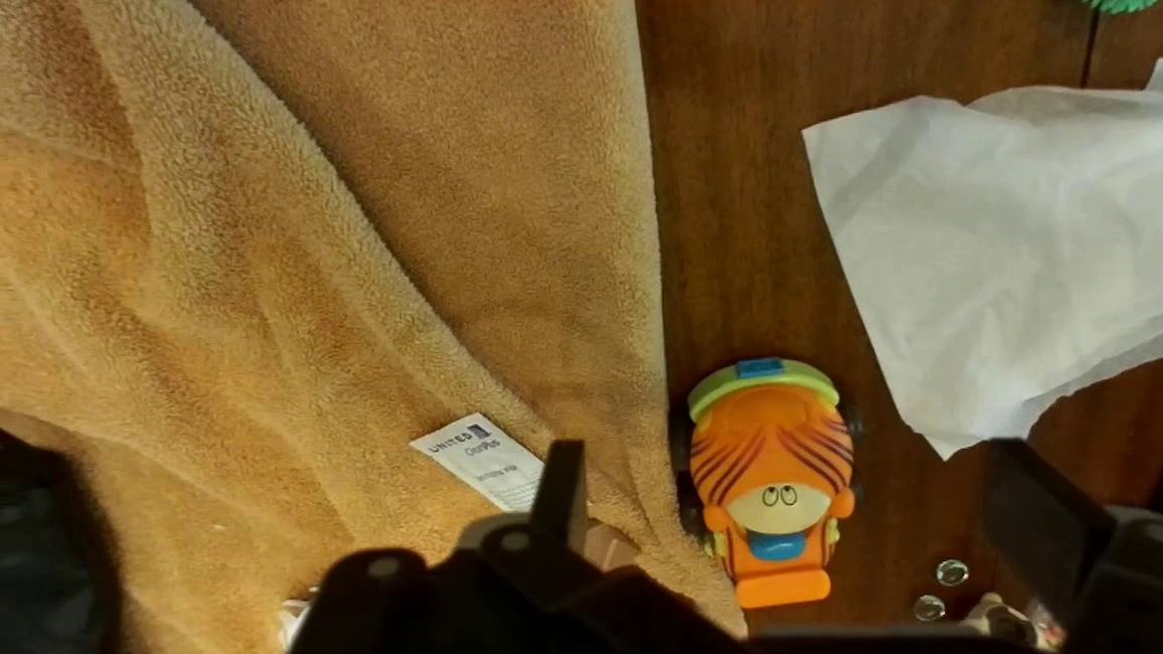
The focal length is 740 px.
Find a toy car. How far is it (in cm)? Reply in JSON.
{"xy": [762, 439], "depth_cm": 33.4}
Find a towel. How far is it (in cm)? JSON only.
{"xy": [328, 224], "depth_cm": 29.7}
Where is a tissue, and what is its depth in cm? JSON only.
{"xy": [1057, 217], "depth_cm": 33.1}
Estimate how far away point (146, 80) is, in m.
0.26
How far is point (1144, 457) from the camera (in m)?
0.41
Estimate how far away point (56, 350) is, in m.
0.32
